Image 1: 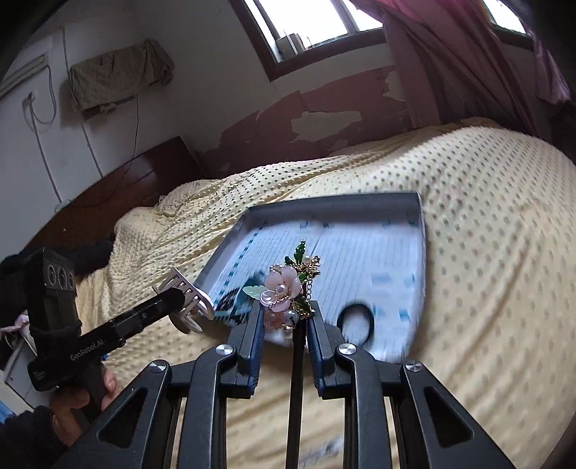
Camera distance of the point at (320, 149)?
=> Approximately 106.6 cm
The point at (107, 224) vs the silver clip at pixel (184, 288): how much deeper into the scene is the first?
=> Approximately 81.5 cm
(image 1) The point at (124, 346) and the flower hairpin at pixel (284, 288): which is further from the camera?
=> The point at (124, 346)
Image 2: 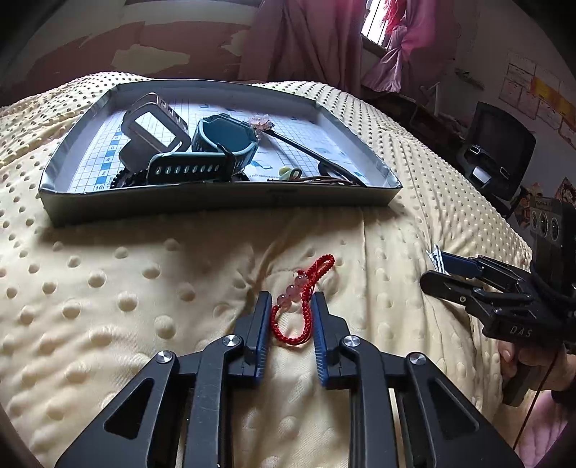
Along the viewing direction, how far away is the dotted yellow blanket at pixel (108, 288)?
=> Approximately 7.6 cm
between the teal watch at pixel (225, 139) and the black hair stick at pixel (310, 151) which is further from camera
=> The black hair stick
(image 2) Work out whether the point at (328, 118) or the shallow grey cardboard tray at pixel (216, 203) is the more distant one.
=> The point at (328, 118)
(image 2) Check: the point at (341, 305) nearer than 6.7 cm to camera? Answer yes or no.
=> No
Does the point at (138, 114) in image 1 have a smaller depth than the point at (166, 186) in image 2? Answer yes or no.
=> No
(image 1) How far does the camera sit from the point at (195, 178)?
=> Approximately 149.0 cm
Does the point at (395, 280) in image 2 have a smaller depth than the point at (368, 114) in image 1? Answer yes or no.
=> Yes
